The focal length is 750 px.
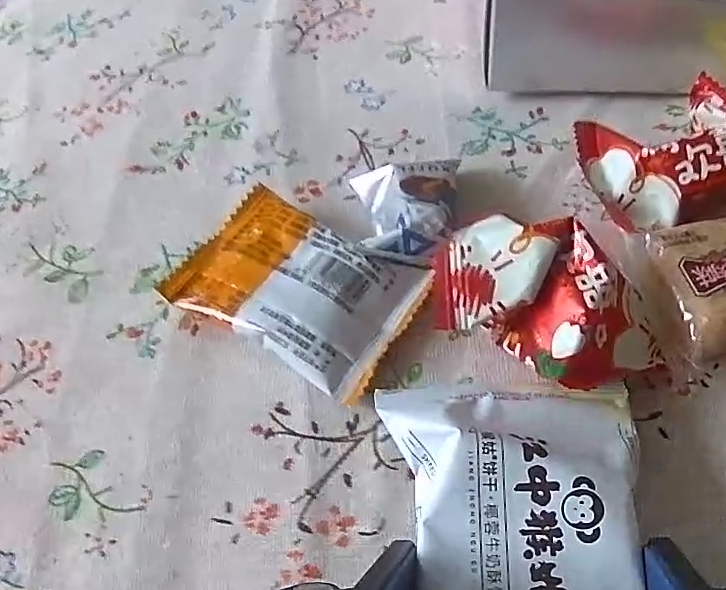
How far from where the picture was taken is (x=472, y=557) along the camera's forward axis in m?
0.130

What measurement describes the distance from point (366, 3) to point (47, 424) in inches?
9.05

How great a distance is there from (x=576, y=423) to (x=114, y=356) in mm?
140

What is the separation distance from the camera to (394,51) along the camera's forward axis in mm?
301

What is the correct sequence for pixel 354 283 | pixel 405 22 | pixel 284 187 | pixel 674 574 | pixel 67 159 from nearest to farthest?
pixel 674 574
pixel 354 283
pixel 284 187
pixel 67 159
pixel 405 22

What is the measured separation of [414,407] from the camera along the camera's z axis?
150 millimetres

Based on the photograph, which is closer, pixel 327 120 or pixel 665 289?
pixel 665 289

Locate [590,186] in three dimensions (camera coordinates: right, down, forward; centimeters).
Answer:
(6.8, -3.4, 21.8)

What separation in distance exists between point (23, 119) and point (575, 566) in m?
0.296

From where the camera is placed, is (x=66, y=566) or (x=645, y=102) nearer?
(x=66, y=566)

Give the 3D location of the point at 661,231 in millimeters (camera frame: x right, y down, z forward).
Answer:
(81, -19, 193)

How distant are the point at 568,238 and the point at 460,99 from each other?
11.1 centimetres

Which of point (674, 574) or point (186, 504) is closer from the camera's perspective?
point (674, 574)

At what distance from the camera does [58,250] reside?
9.83 inches

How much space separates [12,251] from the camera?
253 mm

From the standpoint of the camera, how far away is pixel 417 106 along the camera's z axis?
275mm

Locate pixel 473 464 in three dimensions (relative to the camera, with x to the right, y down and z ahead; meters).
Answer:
(0.021, 0.032, 0.139)

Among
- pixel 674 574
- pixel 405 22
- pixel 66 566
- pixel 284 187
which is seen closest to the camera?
pixel 674 574

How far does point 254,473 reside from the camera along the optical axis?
0.186 metres

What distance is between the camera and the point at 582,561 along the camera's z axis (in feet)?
0.413

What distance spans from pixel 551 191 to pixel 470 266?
0.204ft

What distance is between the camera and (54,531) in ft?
0.597
